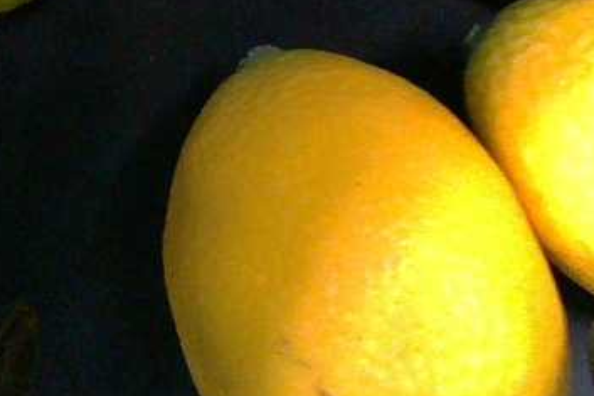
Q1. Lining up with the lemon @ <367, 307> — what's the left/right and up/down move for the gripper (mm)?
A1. 6 to the right and 13 up

